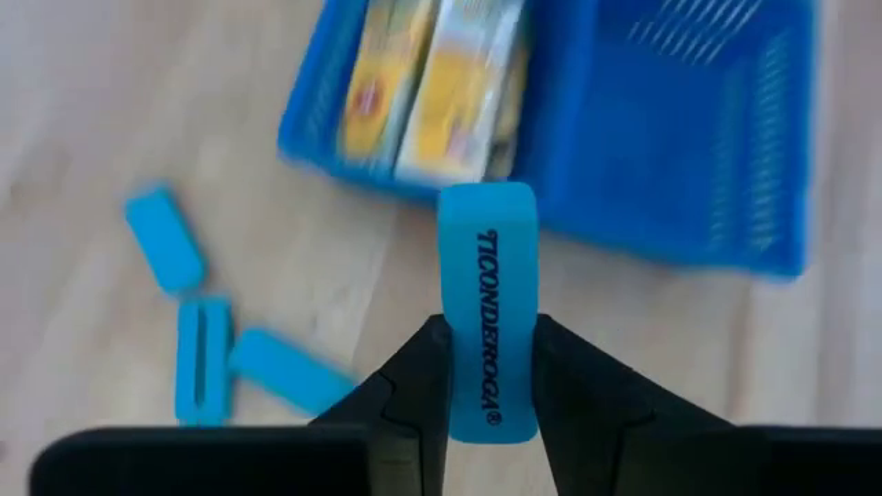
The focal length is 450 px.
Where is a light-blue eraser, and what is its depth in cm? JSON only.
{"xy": [485, 310], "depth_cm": 9.2}
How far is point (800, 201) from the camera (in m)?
0.19
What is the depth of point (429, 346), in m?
0.09
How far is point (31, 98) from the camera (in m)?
0.22
